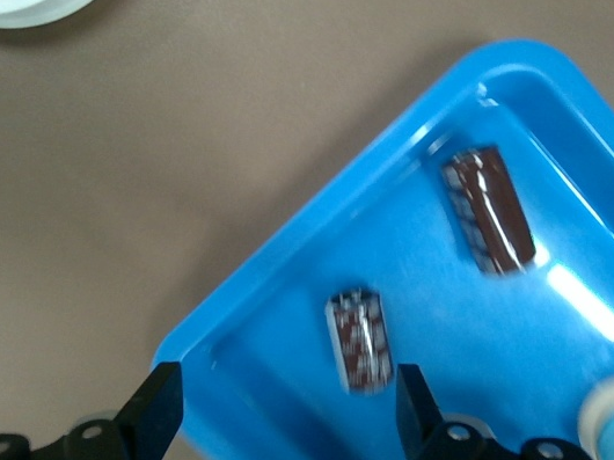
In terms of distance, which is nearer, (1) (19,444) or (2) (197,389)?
(1) (19,444)

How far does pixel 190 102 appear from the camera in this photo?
0.771ft

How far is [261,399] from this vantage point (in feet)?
0.854

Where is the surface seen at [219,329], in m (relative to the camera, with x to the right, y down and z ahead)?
(-0.044, 0.051, 0.230)

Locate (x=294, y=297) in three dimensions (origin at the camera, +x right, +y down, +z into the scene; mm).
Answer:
(-7, 37, 249)

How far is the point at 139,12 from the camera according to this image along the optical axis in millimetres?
228

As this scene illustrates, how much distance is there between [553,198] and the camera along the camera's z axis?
23.3 cm

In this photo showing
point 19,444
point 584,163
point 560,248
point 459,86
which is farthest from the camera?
point 560,248

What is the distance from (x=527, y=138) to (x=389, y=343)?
13.2cm

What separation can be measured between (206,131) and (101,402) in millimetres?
172

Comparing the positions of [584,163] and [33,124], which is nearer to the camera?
[584,163]

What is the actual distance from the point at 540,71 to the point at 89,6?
0.221 metres

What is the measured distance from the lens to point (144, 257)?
0.252 meters

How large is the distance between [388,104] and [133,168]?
0.458ft

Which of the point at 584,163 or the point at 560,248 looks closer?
the point at 584,163

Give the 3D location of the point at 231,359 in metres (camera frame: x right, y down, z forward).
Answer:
(-0.043, 0.074, 0.257)

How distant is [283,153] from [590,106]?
14.6 cm

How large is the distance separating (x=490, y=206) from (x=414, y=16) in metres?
0.102

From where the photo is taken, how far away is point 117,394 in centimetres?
26.7

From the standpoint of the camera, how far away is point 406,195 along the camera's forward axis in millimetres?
236

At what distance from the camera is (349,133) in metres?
0.234

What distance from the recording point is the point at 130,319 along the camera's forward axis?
258 mm

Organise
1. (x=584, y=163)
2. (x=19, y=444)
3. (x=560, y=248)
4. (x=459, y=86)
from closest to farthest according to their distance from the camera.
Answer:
(x=19, y=444) < (x=459, y=86) < (x=584, y=163) < (x=560, y=248)
